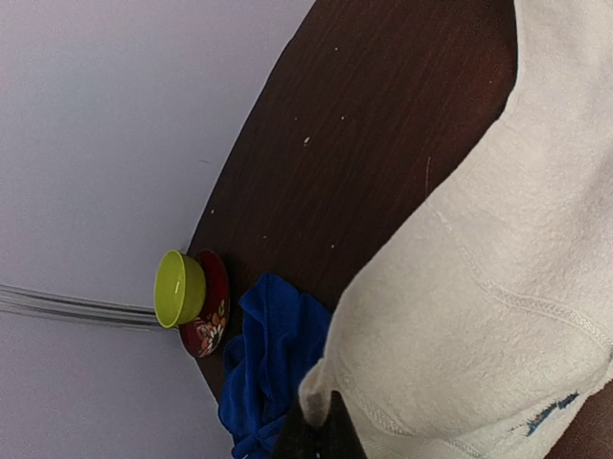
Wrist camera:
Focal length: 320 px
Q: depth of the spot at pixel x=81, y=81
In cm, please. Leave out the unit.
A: 32.1
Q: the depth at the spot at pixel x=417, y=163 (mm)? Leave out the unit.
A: 263
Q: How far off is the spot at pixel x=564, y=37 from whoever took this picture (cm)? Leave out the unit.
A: 17.2
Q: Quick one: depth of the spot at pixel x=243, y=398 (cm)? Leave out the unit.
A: 30.3
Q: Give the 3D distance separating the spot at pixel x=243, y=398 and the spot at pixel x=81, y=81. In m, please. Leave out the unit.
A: 0.449
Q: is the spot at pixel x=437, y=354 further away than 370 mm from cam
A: no
